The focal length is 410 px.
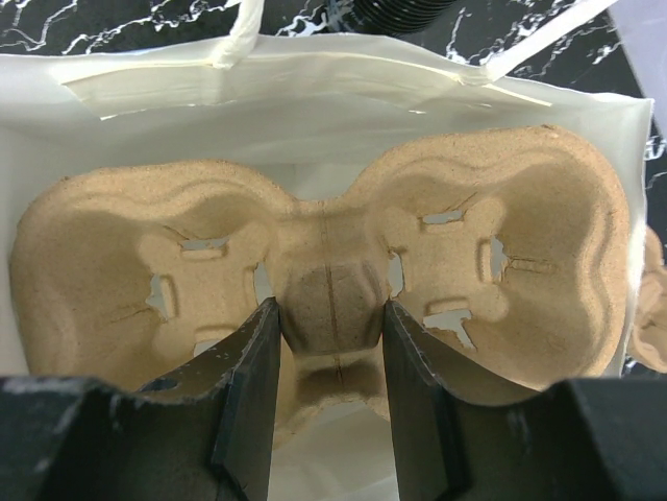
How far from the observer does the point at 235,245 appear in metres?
0.167

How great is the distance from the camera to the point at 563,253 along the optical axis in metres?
0.152

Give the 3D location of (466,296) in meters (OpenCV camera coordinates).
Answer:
(0.058, 0.019, 0.183)

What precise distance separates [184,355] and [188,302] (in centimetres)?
2.4

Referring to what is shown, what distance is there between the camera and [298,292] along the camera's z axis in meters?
0.133

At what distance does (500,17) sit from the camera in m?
0.410

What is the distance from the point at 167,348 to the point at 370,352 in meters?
0.090

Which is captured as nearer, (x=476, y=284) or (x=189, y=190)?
(x=189, y=190)

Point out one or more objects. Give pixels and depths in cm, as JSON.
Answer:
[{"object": "tan pulp cup carrier", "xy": [500, 251], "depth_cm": 17.9}]

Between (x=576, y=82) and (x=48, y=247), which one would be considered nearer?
(x=48, y=247)

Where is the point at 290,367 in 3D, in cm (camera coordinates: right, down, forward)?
(-1.7, 4.0, 14.4)

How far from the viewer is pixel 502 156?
134 mm

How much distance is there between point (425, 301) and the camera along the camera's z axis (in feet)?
0.593

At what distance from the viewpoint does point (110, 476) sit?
4.0 centimetres

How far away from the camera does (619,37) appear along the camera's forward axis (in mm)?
454

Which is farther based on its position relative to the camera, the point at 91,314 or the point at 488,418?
the point at 91,314

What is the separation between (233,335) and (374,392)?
0.196 ft

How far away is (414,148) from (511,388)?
0.082m
